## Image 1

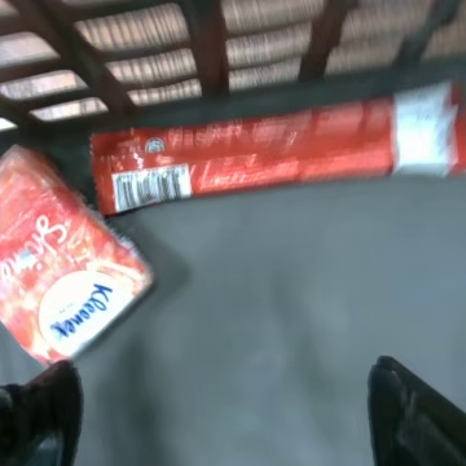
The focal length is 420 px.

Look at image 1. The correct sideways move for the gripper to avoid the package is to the right.
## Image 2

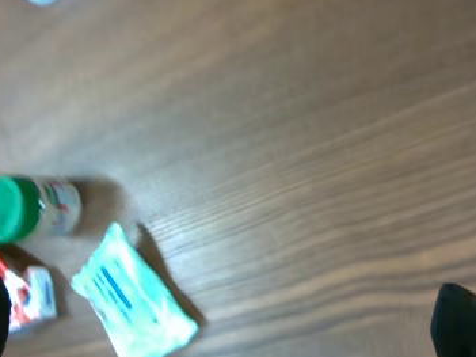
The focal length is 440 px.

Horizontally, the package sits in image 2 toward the left.
